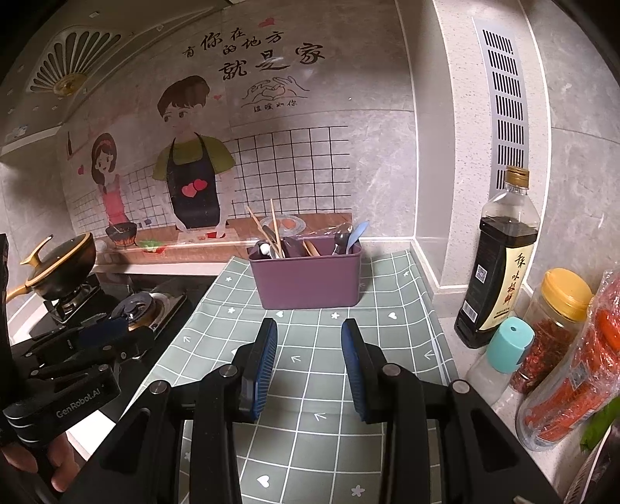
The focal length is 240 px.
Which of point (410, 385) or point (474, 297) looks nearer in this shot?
point (410, 385)

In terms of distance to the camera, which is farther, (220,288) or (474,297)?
(220,288)

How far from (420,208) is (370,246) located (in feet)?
0.477

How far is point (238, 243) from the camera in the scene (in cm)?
59.1

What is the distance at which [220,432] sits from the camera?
0.167 ft

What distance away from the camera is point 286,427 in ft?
0.769

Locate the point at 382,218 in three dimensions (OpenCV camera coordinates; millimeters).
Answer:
(163, -101, 511)

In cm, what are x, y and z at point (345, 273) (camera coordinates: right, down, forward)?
(5.8, 1.7, 38.5)

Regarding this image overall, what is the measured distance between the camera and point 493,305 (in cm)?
24.6

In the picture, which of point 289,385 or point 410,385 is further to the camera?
point 289,385

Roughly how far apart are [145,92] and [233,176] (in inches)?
15.68

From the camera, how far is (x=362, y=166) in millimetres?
462

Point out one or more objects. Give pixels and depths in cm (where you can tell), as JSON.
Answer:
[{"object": "utensil holder", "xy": [306, 281], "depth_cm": 39.6}, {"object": "yellow-lidded jar", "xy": [558, 306]}, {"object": "red packet", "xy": [581, 372]}, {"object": "mat", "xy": [310, 388], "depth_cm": 28.4}, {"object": "sauce bottle", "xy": [500, 264], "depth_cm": 22.0}, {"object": "blue spoon", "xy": [357, 233], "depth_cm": 41.1}]

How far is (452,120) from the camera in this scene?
23.4 cm

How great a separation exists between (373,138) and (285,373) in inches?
17.95

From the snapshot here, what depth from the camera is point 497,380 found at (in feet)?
0.600

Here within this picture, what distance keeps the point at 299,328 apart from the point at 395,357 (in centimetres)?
16.2

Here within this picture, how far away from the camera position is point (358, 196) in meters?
0.496
